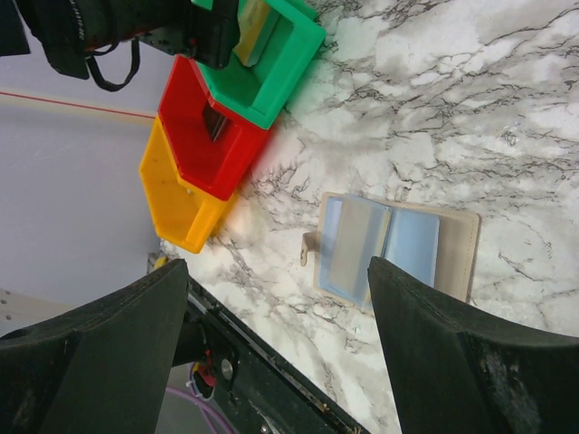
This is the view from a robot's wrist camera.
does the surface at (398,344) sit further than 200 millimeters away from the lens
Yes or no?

no

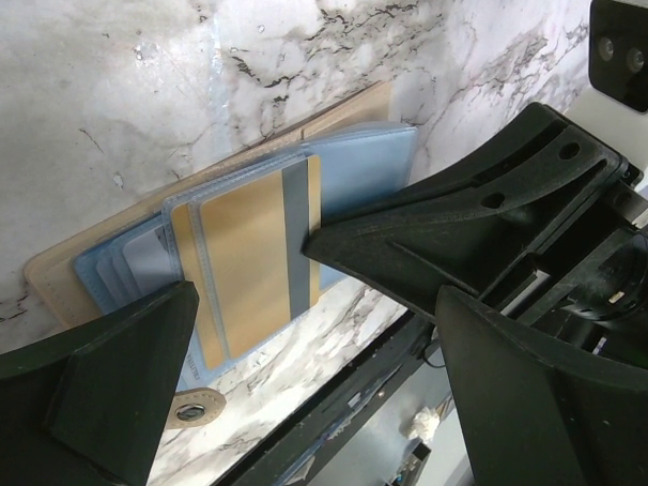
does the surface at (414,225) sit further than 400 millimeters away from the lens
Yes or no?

no

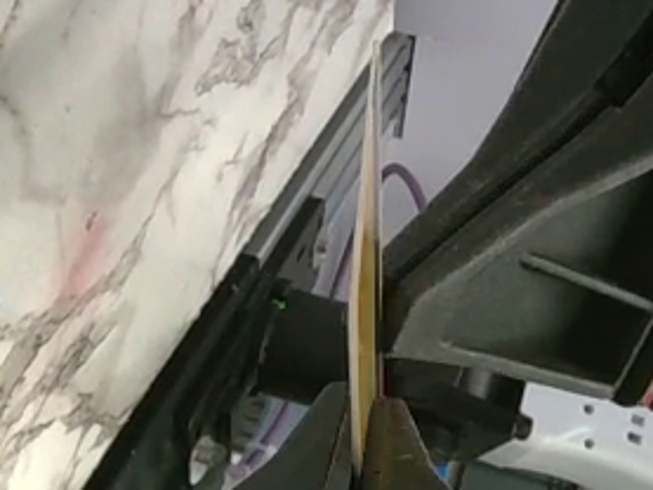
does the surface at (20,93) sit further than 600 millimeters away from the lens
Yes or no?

no

